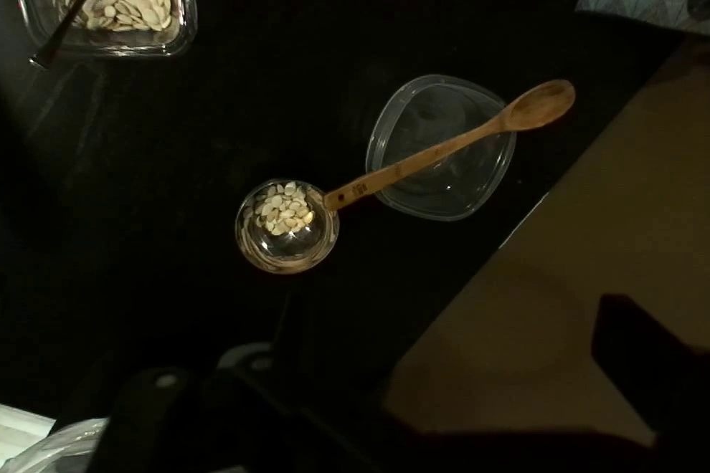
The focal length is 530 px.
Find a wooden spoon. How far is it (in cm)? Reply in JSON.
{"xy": [535, 110], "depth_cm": 58.5}
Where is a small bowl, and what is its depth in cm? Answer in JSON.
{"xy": [286, 253], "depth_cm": 65.9}
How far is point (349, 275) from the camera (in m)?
0.750
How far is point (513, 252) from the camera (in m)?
0.769
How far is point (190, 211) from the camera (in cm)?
64.3
